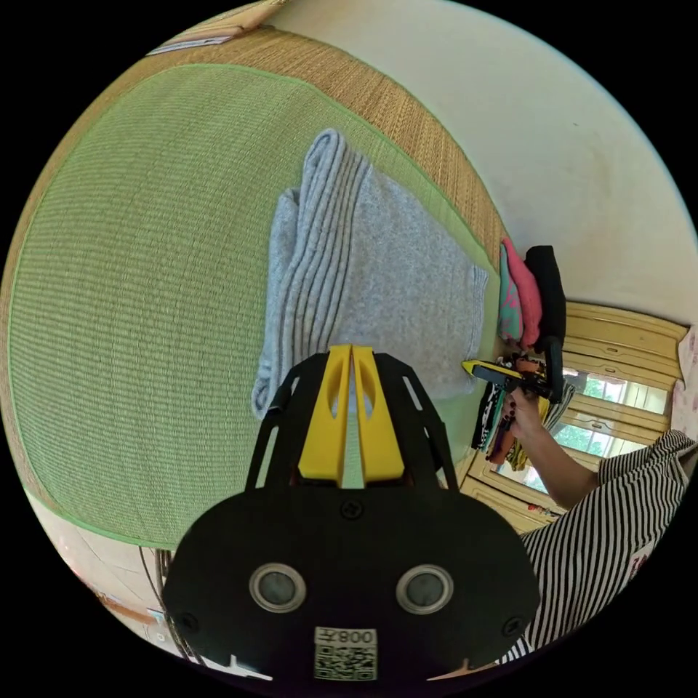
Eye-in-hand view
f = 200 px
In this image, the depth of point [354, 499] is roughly 50 millimetres.
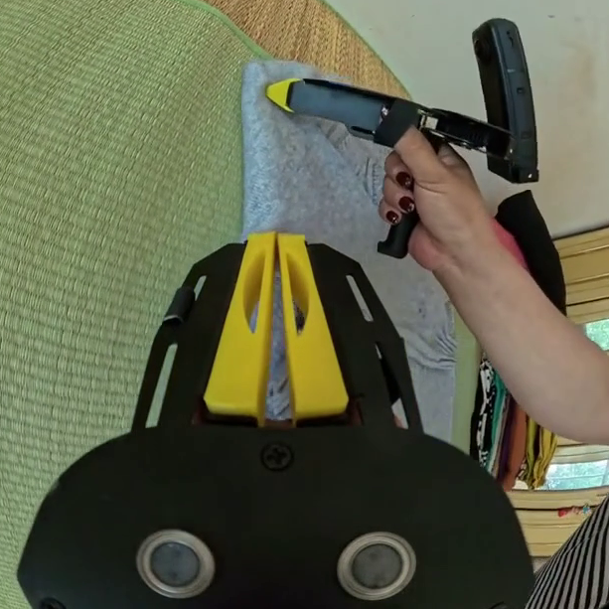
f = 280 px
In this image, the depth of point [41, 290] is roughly 106 millimetres.
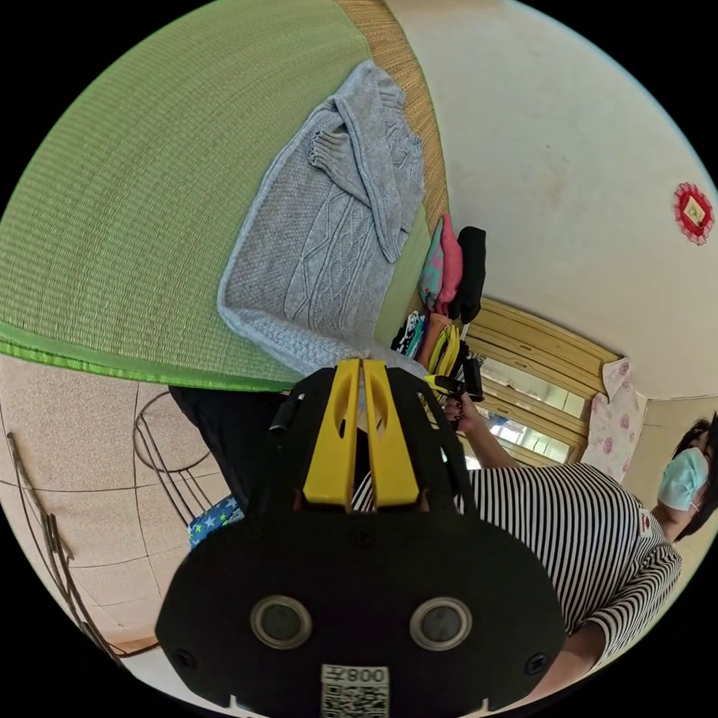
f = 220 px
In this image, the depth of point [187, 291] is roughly 204 millimetres.
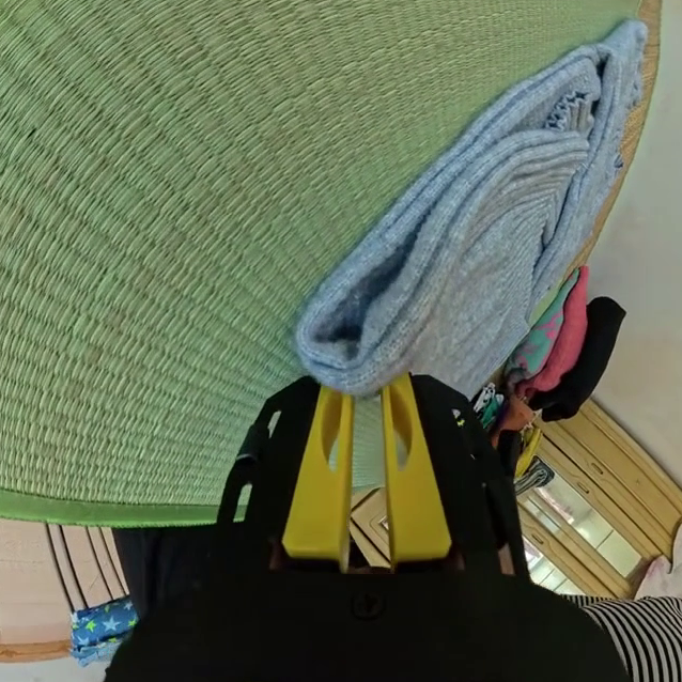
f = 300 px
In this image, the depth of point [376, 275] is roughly 140 millimetres.
